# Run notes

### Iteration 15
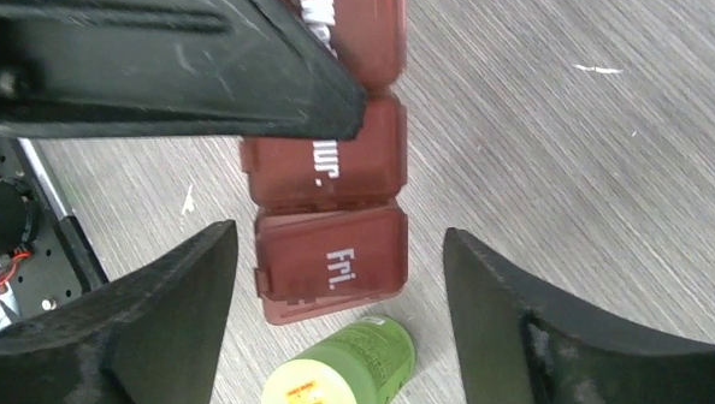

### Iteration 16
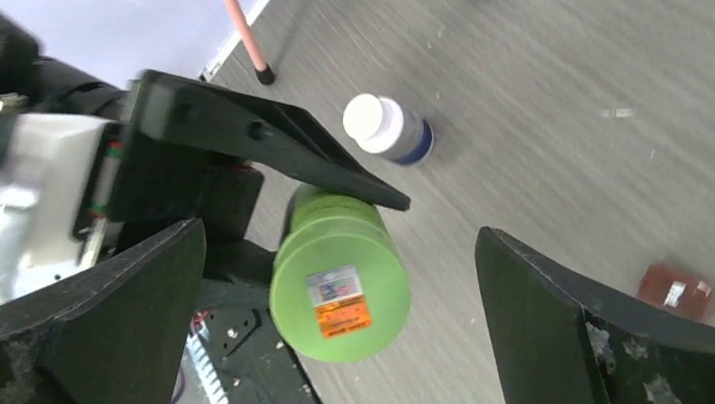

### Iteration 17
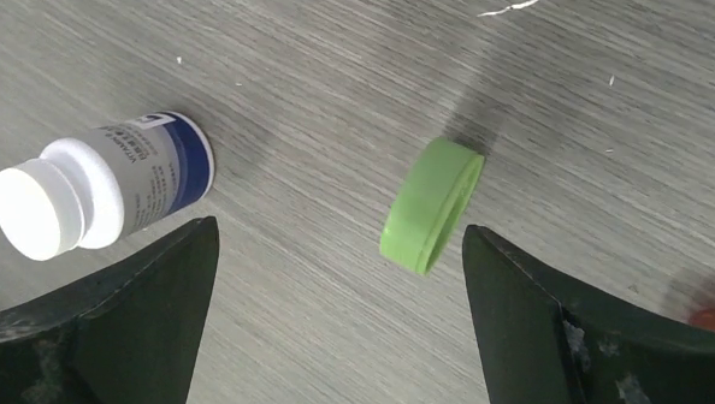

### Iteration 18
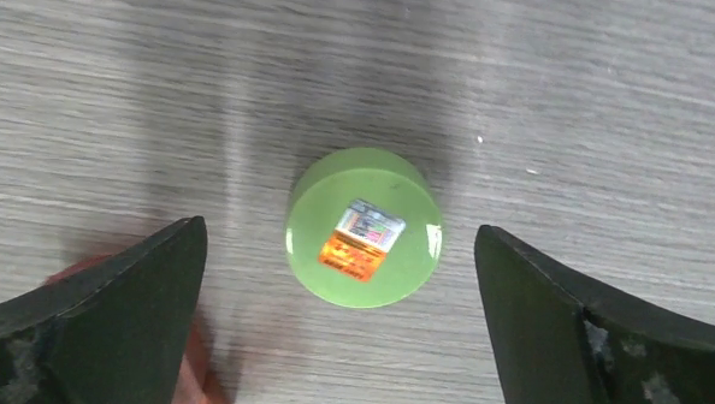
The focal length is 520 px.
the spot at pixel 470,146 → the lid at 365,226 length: 44 mm
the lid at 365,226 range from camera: 157 mm
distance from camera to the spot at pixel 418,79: 157 mm
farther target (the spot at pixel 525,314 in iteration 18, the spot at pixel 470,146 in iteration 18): The spot at pixel 470,146 in iteration 18
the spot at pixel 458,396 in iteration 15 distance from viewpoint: 324 mm
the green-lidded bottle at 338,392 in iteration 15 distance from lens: 237 mm
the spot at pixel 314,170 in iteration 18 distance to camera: 160 mm
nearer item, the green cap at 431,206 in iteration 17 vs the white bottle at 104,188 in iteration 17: The green cap
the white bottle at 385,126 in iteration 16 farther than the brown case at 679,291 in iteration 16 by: 91 mm
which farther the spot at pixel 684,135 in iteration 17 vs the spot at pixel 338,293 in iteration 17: The spot at pixel 338,293 in iteration 17
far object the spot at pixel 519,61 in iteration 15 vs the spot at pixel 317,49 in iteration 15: The spot at pixel 519,61 in iteration 15
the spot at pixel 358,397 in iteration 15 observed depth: 238 mm
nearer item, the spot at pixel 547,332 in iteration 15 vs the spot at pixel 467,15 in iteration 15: The spot at pixel 547,332 in iteration 15
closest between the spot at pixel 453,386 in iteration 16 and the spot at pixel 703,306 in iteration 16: The spot at pixel 703,306 in iteration 16
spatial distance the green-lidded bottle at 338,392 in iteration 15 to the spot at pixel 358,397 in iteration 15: 9 mm
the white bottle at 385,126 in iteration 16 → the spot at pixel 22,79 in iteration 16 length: 276 mm
